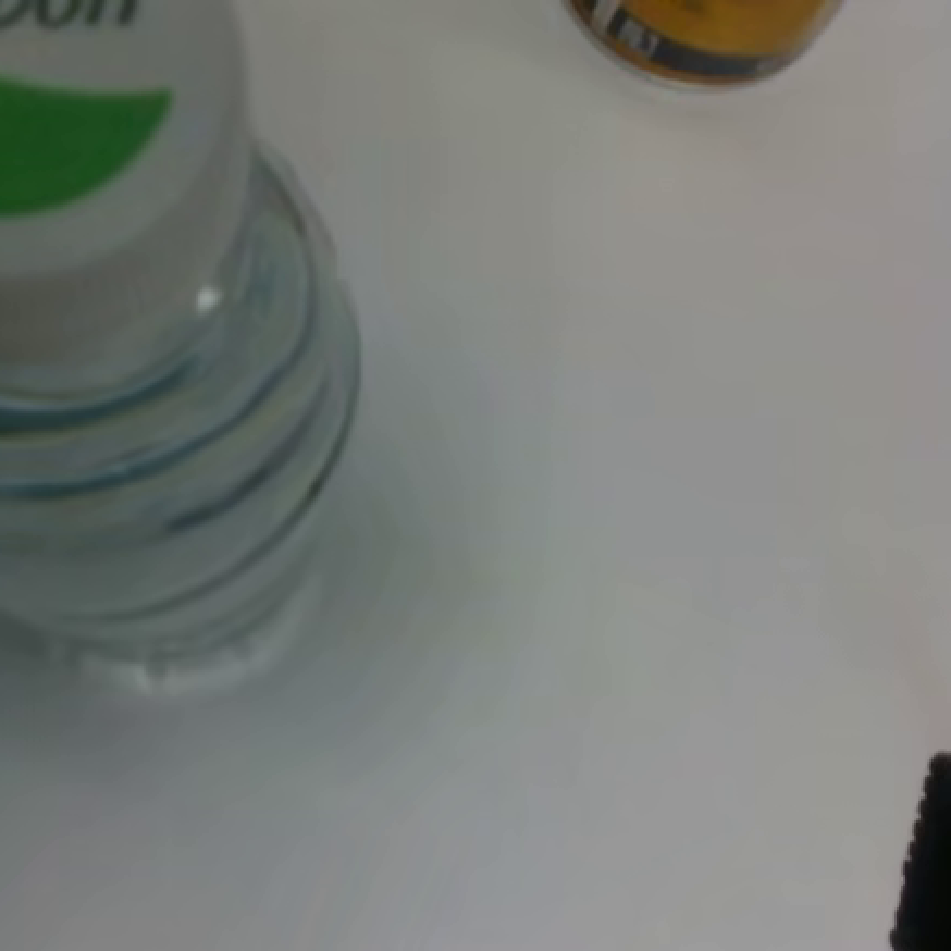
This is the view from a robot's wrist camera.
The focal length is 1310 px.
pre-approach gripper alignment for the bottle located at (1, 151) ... Left 0.024 m, up 0.065 m.
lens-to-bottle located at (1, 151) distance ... 0.076 m.
